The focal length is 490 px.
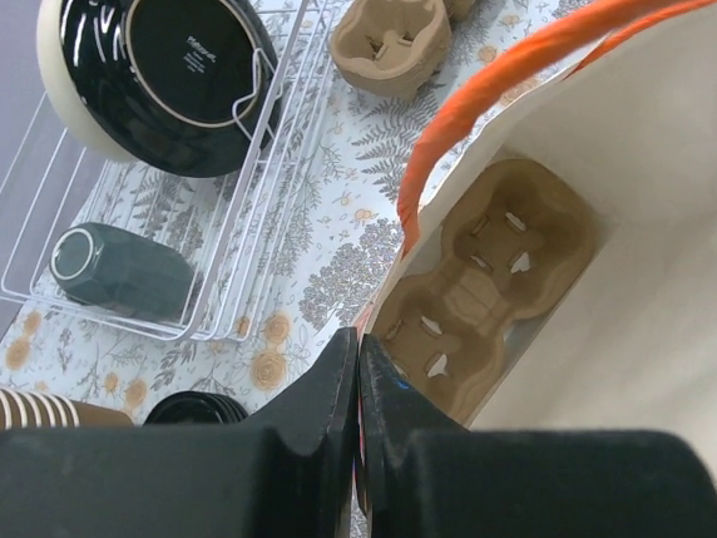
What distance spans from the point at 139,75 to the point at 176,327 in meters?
0.246

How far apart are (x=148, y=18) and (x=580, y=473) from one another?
51.3 cm

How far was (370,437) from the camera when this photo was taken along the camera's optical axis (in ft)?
0.234

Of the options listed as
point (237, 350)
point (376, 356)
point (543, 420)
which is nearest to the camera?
point (376, 356)

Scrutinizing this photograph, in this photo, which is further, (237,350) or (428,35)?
(237,350)

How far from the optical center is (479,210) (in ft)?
1.178

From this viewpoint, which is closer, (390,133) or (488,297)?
(488,297)

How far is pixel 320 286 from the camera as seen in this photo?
488mm

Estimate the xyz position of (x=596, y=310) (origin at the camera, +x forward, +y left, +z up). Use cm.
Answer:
(33.9, -16.6, -2.9)

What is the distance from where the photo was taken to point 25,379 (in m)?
0.585

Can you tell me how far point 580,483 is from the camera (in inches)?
1.19

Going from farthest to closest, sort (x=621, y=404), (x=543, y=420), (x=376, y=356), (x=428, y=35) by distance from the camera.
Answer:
(x=428, y=35) → (x=543, y=420) → (x=621, y=404) → (x=376, y=356)

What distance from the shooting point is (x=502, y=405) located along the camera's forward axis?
35.6 cm

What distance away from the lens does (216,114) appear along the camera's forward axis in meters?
0.484

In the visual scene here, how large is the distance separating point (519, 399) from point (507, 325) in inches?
2.14

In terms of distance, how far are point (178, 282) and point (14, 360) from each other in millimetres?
280

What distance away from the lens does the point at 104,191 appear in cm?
64.1

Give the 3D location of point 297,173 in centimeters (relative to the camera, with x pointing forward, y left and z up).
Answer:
(54.2, 6.6, 10.4)

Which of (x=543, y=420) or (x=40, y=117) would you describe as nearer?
(x=543, y=420)

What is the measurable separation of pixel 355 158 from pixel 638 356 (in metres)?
0.329

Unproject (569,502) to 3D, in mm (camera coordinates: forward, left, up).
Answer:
(29, -13, -14)

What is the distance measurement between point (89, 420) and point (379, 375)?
0.432 metres

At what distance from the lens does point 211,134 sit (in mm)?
482
